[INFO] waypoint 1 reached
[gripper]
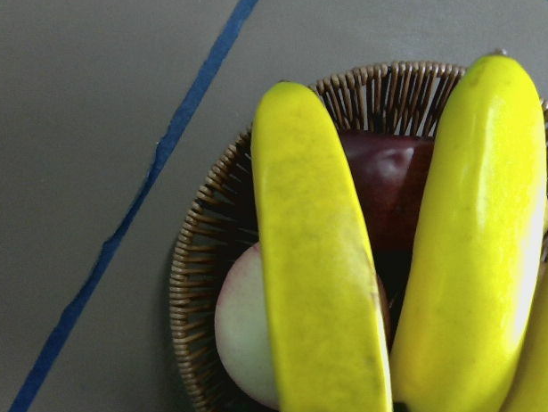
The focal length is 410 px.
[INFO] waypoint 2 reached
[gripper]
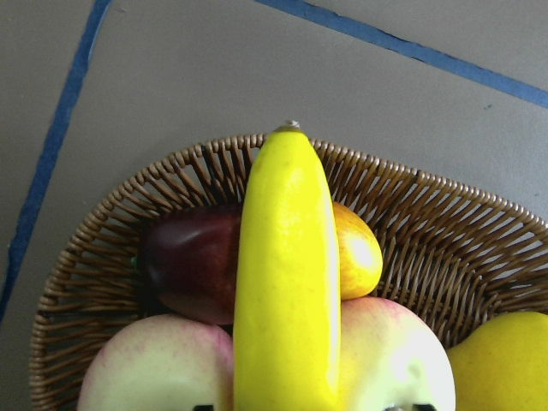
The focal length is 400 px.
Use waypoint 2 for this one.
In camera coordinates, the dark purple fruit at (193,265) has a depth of 17.7 cm.
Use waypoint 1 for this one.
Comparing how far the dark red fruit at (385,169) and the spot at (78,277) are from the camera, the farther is the spot at (78,277).
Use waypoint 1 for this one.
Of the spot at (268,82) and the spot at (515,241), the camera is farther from the spot at (268,82).
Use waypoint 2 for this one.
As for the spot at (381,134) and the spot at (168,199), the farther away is the spot at (381,134).
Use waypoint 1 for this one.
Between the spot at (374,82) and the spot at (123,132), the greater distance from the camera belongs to the spot at (123,132).
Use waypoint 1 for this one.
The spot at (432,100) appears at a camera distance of 20.6 cm.
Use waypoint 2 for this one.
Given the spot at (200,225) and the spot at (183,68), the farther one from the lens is the spot at (183,68).
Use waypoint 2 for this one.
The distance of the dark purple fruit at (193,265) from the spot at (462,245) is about 15.7 cm.
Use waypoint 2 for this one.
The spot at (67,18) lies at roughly 23.1 cm from the camera.
